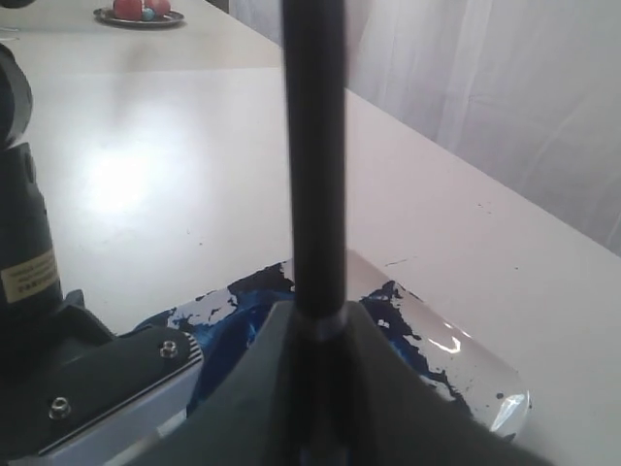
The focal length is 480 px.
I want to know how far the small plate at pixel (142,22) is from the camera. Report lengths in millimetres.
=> 1441 mm.
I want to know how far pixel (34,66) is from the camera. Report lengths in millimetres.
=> 961 mm.
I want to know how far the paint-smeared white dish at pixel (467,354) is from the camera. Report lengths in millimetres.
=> 394 mm.
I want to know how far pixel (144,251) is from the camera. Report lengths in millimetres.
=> 481 mm.
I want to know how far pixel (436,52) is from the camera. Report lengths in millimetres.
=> 900 mm.
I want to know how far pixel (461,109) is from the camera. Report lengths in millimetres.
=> 857 mm.
